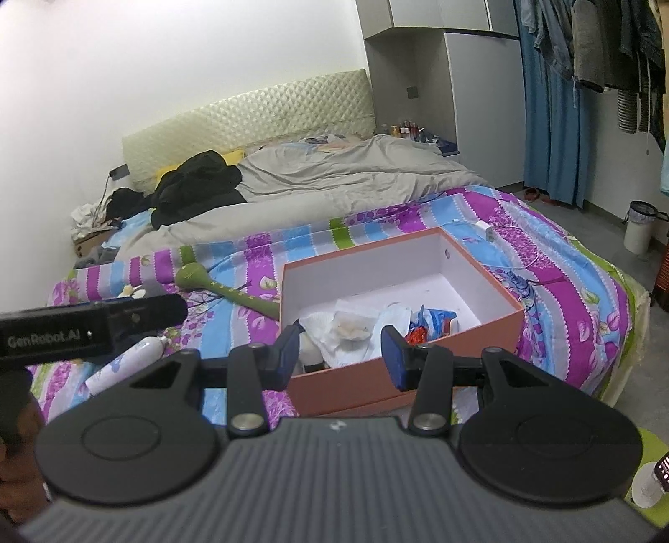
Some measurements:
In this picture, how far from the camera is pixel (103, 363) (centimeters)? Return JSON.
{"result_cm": 53.4}
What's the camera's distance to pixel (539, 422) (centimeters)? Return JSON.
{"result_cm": 4.8}
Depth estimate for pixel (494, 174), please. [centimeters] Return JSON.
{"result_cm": 216.2}
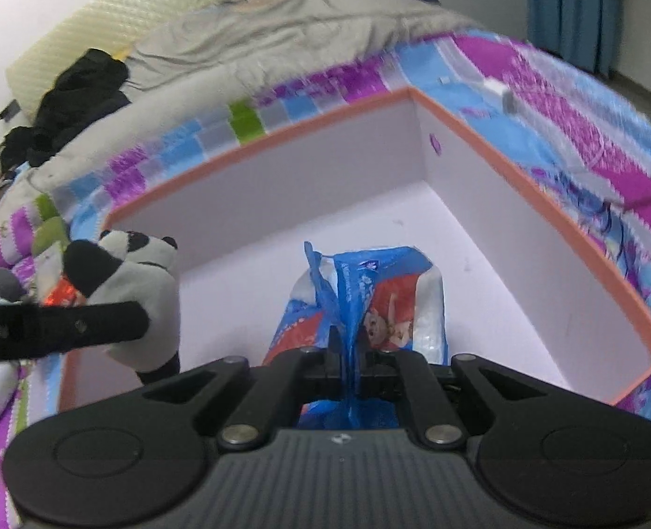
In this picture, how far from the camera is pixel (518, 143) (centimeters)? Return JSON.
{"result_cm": 37.2}
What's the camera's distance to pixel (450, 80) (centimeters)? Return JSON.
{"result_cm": 49.7}
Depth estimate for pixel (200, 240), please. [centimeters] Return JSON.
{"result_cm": 36.8}
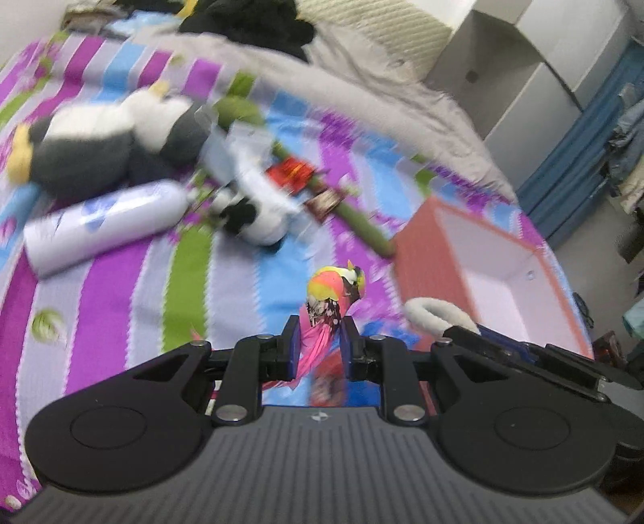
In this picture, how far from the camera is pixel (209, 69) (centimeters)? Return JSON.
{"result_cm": 52.3}
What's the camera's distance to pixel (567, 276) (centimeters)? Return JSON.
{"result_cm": 185.0}
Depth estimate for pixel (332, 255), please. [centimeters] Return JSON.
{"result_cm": 44.1}
